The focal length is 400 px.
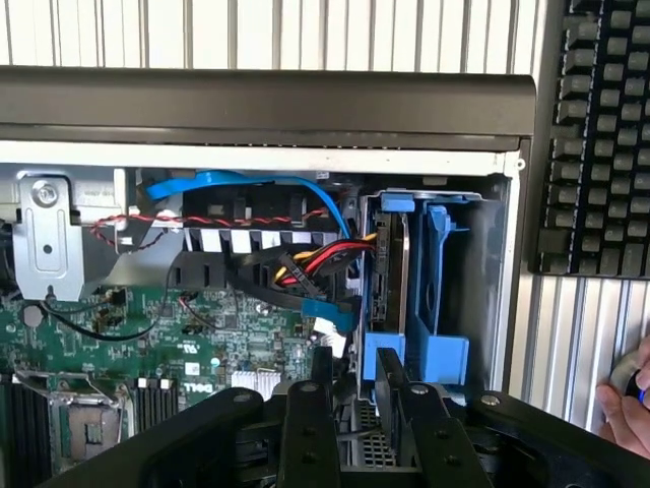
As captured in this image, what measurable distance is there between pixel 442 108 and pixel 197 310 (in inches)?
10.83

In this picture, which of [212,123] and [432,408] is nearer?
[432,408]

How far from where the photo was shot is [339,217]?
0.252m

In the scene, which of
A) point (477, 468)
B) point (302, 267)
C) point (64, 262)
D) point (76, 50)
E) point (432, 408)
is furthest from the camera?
point (76, 50)

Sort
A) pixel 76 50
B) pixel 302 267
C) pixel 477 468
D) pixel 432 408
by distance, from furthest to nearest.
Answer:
pixel 76 50, pixel 302 267, pixel 432 408, pixel 477 468

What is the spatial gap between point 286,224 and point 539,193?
22.7cm

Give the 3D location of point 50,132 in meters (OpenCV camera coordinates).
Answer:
(-0.135, -0.057, 0.194)

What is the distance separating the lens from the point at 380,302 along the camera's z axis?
216 mm

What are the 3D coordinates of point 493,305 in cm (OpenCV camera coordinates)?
(8.9, 3.0, 21.1)

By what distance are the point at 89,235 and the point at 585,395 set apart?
0.454 m

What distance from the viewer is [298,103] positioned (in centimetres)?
18.6

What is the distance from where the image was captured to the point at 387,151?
0.188 m

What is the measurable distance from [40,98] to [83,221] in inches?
3.99

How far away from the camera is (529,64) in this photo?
347 mm

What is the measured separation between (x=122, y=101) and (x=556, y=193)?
31.8 centimetres

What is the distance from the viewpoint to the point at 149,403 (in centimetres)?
37.1

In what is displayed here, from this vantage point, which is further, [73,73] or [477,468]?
[73,73]

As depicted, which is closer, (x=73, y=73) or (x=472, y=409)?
(x=472, y=409)

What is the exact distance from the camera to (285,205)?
261 millimetres

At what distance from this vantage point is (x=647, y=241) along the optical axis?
0.327 metres

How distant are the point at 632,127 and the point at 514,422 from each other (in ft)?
1.084

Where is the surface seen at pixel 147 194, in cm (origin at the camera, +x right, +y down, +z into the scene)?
(-9.9, -3.0, 22.3)

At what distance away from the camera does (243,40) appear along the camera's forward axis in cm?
35.5
